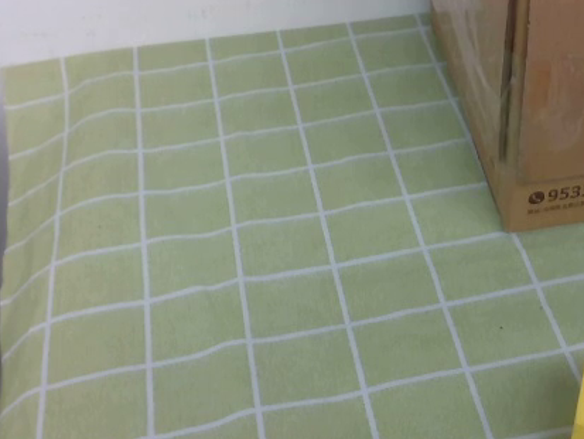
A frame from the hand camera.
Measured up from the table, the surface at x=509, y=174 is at two inches.
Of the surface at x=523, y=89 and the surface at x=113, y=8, the surface at x=113, y=8 is lower.
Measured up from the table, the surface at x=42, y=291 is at zero inches.
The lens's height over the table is thirteen inches.
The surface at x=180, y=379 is zero inches above the table.
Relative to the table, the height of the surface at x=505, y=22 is five inches.
